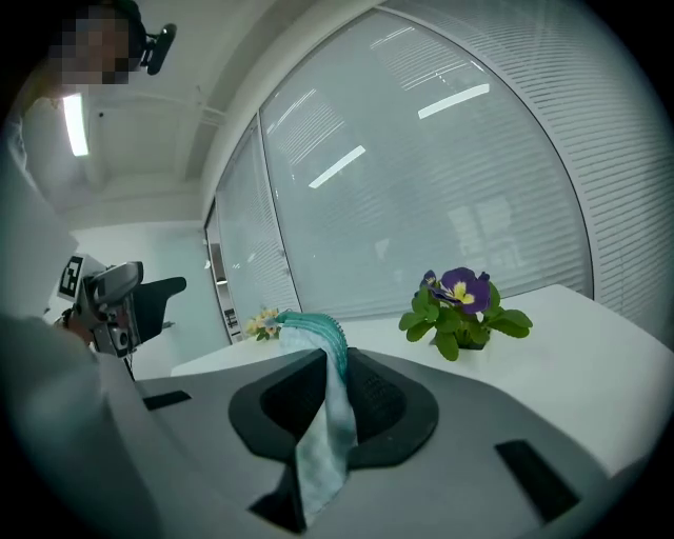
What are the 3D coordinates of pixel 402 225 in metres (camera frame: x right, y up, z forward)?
(0.193, 0.133, 0.451)

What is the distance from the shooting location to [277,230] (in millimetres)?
788

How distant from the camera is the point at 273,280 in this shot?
0.88 metres

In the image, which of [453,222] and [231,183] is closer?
[453,222]

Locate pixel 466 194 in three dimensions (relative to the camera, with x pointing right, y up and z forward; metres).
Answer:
(0.337, 0.201, 0.332)

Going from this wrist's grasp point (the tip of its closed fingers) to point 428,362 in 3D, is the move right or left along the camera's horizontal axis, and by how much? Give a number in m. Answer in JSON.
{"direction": "right", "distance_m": 0.152}

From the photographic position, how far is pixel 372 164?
46.9 centimetres

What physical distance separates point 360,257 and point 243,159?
49.78 inches

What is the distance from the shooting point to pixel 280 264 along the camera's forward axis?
81.6cm

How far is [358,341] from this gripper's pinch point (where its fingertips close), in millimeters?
326

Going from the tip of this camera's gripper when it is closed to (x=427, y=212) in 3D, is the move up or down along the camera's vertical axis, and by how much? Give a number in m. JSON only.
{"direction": "up", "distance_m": 0.217}

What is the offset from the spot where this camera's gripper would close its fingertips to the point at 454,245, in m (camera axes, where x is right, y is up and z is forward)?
(0.321, 0.118, 0.268)

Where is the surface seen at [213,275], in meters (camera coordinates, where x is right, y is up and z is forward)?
(-1.822, -0.080, 1.963)

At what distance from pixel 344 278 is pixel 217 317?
2243mm

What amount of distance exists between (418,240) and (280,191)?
0.71 meters

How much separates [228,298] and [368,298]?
2.28 m

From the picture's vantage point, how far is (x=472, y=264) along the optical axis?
0.35 meters

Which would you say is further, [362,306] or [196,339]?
[196,339]

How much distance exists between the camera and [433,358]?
223 millimetres

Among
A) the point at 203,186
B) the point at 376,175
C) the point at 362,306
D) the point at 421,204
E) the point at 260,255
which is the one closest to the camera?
the point at 421,204

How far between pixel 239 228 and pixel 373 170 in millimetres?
1094

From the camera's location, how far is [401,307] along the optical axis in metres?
0.49

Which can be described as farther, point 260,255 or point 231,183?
point 231,183

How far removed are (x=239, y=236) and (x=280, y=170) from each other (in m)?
0.66

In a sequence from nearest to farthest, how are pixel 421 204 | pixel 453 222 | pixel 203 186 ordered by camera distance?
pixel 453 222
pixel 421 204
pixel 203 186

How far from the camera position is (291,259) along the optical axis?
2.521ft

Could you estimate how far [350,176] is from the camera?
1.717 feet
